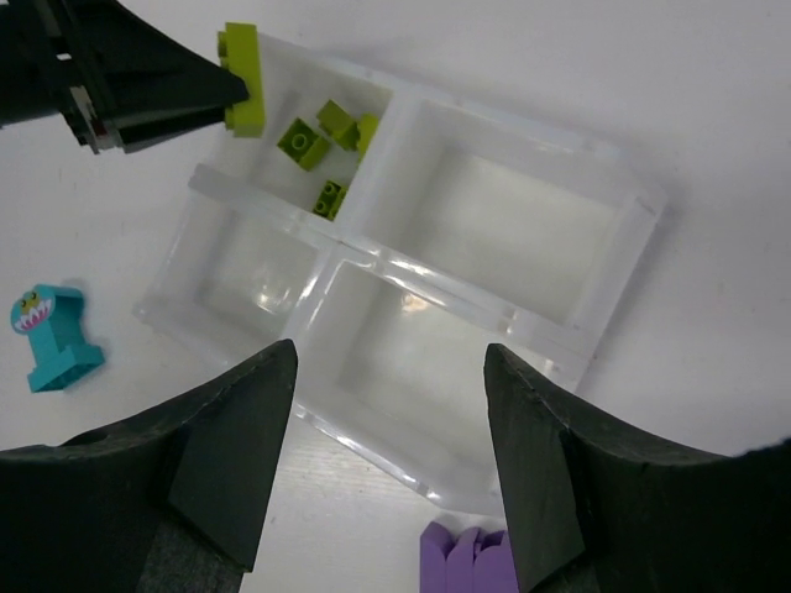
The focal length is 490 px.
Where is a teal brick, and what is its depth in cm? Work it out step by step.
Position in the image: (52, 336)
Endpoints: (42, 285), (70, 383)
Span in the image = sqrt((70 - 42)^2 + (383 - 285)^2) = 102 px
Actual span: about 10.2 cm
Distance = focal length * actual span / span in the image = 490 * 10.2 / 102 = 49.0 cm
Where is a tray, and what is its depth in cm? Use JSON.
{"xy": [616, 287], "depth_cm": 31.5}
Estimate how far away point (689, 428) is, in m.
0.325
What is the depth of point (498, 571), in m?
0.324
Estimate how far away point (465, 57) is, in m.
0.398
